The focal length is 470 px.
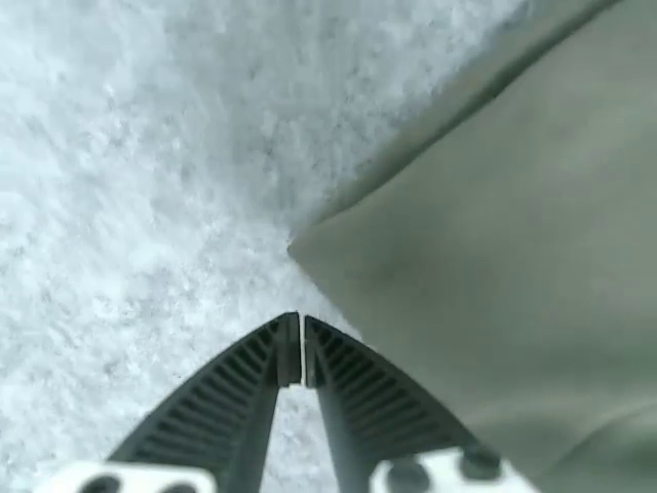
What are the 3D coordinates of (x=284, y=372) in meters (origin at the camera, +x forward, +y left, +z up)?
(0.121, 0.009, -0.034)

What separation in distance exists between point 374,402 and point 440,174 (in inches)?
3.10

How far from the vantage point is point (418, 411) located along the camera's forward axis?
94mm

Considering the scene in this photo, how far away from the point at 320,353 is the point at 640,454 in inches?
5.34

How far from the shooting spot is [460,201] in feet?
0.49

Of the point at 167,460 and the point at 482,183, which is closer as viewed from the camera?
the point at 167,460

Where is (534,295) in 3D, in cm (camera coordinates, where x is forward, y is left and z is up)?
(15.8, -7.2, -1.8)

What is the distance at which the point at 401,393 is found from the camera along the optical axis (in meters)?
0.10

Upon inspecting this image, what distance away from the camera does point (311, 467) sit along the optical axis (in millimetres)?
191

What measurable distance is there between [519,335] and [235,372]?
106mm

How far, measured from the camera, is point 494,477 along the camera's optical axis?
75 millimetres

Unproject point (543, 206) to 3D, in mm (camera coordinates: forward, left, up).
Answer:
(148, -70, 11)

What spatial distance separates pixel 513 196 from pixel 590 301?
0.151 feet

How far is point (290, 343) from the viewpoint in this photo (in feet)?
0.41

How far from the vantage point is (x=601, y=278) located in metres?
0.15

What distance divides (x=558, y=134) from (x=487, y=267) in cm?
4.6

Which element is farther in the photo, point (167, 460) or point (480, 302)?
point (480, 302)

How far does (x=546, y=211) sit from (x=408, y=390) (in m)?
0.08

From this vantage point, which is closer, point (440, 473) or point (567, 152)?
point (440, 473)

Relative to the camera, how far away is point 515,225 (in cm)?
15.0

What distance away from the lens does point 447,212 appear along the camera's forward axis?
15.1 centimetres
